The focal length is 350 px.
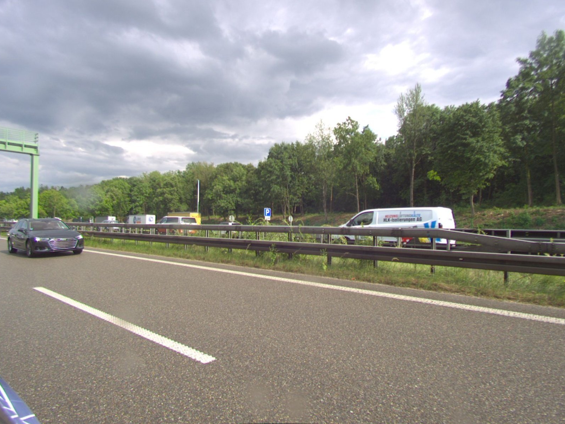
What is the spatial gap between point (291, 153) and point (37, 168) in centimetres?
4783

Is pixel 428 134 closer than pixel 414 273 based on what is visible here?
No

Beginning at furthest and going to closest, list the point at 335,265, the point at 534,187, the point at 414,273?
the point at 534,187 > the point at 335,265 > the point at 414,273

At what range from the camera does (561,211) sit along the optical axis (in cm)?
3169

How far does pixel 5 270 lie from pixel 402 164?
54.6m

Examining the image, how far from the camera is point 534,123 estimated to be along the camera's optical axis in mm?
35933

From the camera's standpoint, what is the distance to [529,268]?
6.13 m

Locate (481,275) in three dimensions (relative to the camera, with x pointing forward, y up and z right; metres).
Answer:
(7.49, -1.30, 4.19)

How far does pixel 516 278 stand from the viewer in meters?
7.54

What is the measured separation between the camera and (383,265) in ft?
27.9

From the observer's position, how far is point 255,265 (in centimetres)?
984

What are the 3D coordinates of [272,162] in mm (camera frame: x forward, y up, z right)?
(66838, 9143, -2006)

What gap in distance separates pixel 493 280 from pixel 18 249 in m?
16.0

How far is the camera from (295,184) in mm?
70000

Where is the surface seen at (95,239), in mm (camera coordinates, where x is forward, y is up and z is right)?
(19636, -1465, -10464)

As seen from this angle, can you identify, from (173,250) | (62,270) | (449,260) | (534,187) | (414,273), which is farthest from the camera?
(534,187)

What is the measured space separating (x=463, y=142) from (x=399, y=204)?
38710 millimetres

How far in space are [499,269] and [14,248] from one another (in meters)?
16.9

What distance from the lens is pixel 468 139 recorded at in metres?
34.2

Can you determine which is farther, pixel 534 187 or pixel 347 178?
pixel 347 178

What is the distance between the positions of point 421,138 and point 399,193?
60.9 ft

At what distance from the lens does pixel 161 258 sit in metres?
12.6

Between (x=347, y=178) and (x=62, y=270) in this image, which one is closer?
(x=62, y=270)
